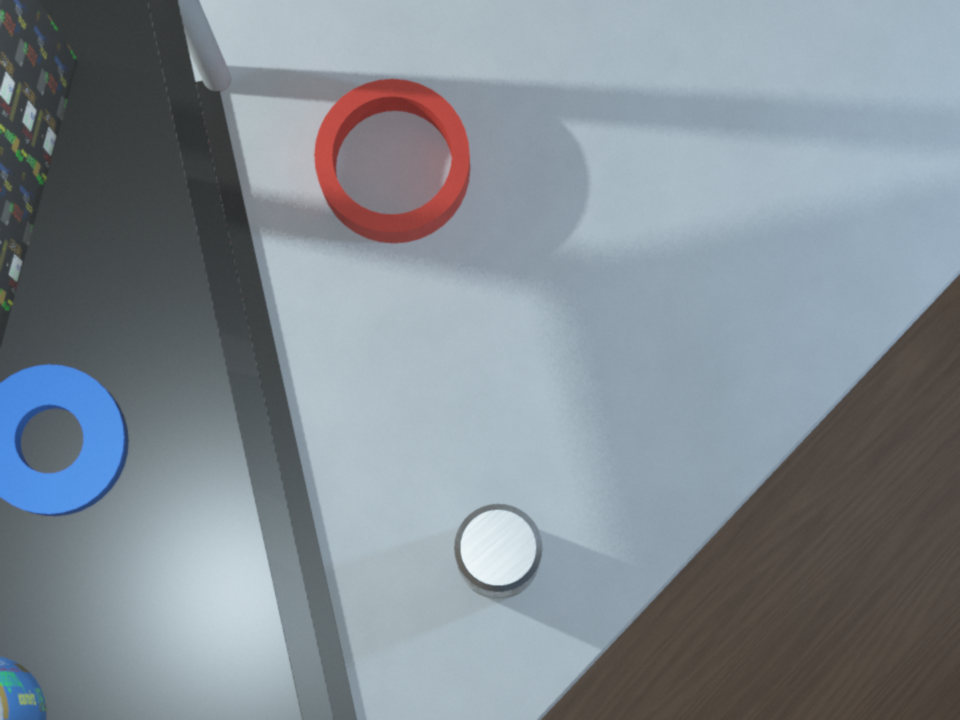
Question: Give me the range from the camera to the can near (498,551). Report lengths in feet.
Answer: Approximately 5.9 ft.

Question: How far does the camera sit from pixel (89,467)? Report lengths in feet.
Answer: Approximately 4.6 ft.

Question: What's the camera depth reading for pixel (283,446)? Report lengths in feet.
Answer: Approximately 6.4 ft.

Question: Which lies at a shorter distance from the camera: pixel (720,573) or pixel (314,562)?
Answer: Pixel (314,562).

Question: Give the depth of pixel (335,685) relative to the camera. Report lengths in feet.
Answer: Approximately 6.3 ft.

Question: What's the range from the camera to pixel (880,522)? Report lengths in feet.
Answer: Approximately 8.4 ft.

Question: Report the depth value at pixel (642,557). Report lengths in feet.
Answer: Approximately 6.4 ft.

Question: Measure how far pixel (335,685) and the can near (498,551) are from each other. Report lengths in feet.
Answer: Approximately 0.6 ft.

